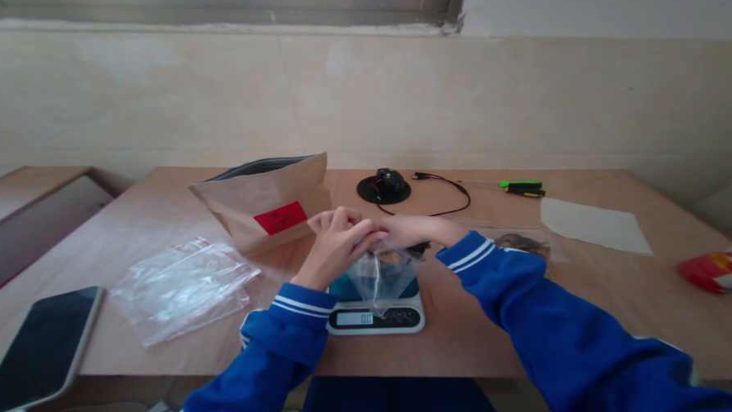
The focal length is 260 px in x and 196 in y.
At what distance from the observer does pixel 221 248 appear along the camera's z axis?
1.487ft

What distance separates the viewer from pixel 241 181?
1.022ft

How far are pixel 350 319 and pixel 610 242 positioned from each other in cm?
50.3

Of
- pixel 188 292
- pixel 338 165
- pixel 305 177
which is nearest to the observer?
pixel 305 177

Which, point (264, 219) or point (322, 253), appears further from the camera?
point (264, 219)

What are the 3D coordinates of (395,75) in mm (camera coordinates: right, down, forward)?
(58, -336, 474)

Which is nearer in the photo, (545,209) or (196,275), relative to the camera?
(196,275)

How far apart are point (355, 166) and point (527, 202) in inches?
16.41

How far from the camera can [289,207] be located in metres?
0.38

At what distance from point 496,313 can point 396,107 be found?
504 mm

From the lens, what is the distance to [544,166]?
657mm

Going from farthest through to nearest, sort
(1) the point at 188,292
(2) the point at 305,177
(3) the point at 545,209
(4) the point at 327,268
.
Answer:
(3) the point at 545,209, (1) the point at 188,292, (2) the point at 305,177, (4) the point at 327,268

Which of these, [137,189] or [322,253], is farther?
[137,189]

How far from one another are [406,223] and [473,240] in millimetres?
82

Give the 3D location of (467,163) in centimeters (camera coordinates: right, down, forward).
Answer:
(26.8, -15.1, 66.8)

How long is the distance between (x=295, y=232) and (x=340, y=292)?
0.18 metres

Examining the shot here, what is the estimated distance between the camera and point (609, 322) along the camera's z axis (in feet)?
0.74

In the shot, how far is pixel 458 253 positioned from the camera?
277 millimetres

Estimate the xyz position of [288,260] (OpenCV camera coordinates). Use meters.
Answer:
(-0.132, 0.122, 0.462)

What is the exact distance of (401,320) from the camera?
36.9 cm

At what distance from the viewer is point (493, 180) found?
0.64m

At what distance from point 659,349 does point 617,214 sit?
445 mm

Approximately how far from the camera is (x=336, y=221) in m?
0.31
